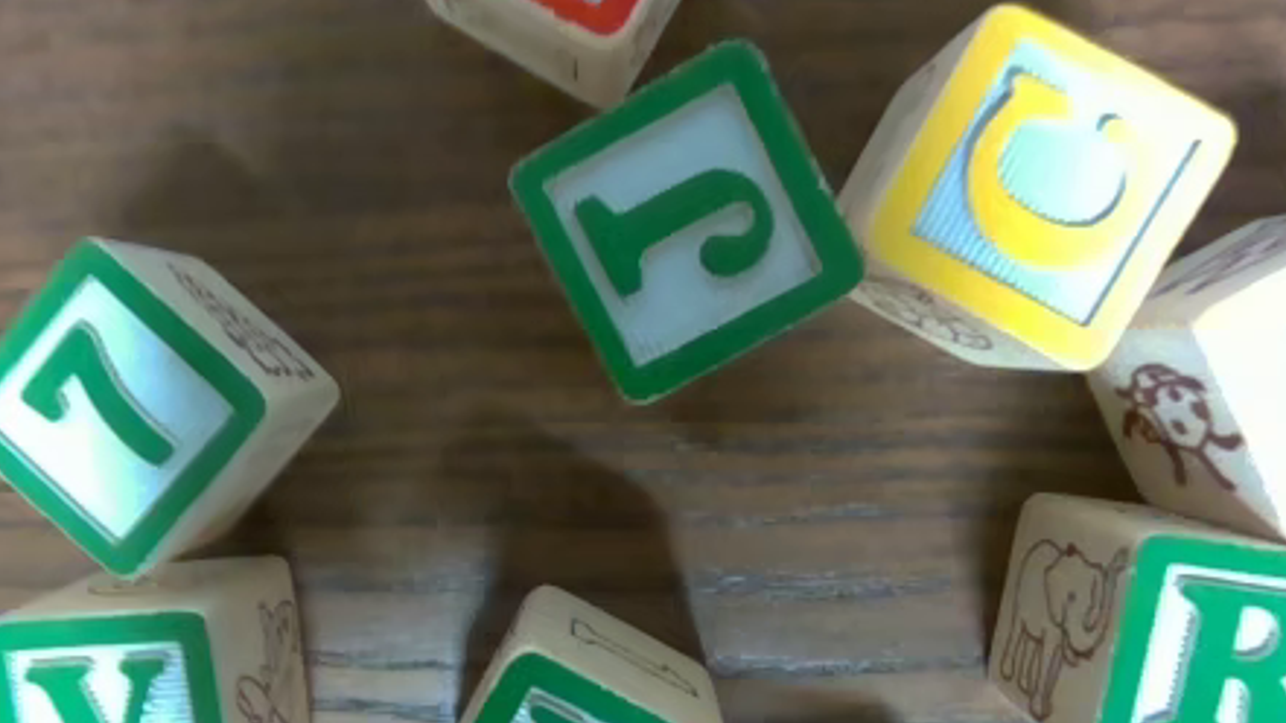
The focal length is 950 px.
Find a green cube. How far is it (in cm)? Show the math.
Pixel: (677, 202)
Endpoints: (564, 291), (810, 156)
Apparent size = √((810 − 564)² + (291 − 156)²) = 281 px
Actual size ≈ 3.0 cm
Distance from the camera = focal length × actual size / apparent size = 950 × 3.0 / 281 = 10.1 cm
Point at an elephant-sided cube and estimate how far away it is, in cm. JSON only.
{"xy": [1194, 645], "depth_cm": 10.6}
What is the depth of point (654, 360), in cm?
10.5
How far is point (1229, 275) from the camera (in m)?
0.107
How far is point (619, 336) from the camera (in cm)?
10.5
